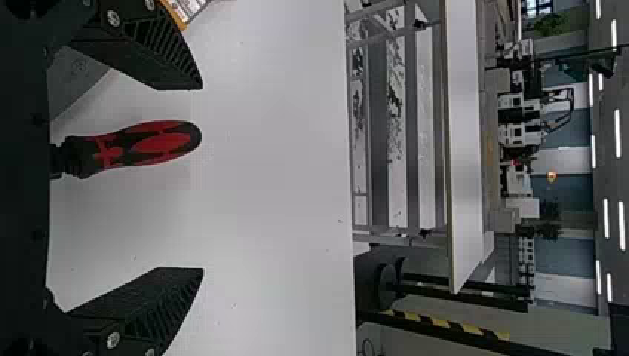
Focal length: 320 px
| point column 606, row 39 depth value | 8.68 metres |
| front-most of point column 224, row 309, point column 611, row 335 | Point column 224, row 309 |
| point column 390, row 334 z distance from camera | 2.25 metres |
| farther target (point column 416, row 46, point column 466, row 141) | Point column 416, row 46 |
